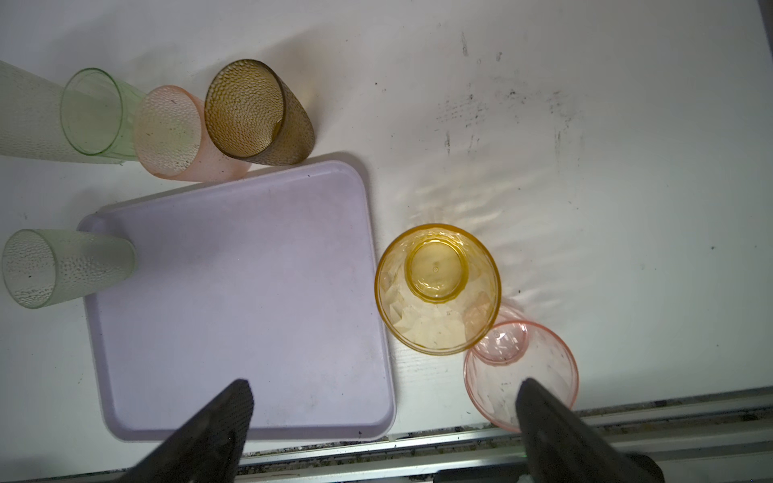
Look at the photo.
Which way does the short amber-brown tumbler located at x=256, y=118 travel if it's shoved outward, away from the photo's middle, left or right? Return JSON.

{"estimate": "left"}

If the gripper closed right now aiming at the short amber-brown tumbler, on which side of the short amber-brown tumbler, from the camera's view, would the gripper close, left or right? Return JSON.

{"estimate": "right"}

